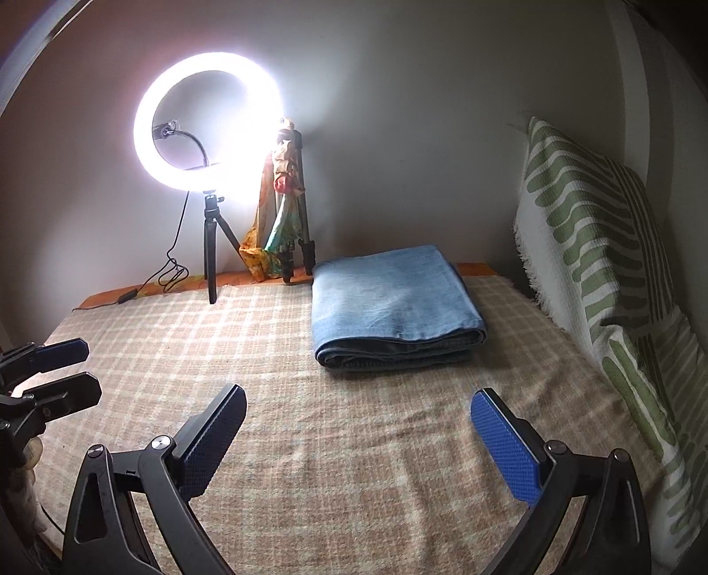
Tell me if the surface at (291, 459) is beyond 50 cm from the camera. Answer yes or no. no
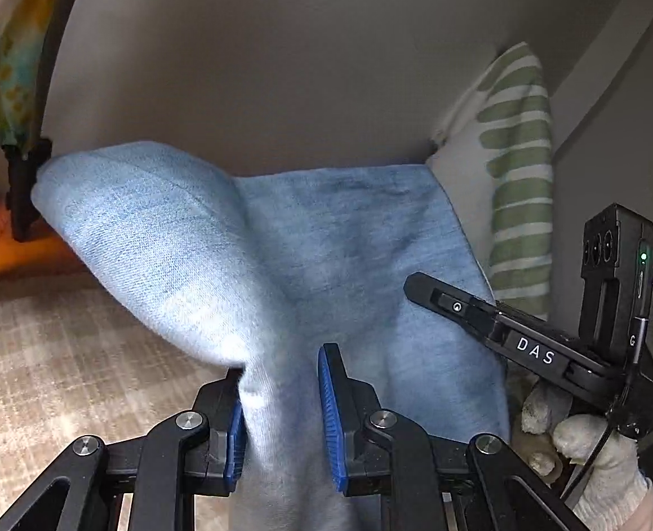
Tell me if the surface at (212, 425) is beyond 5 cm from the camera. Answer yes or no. yes
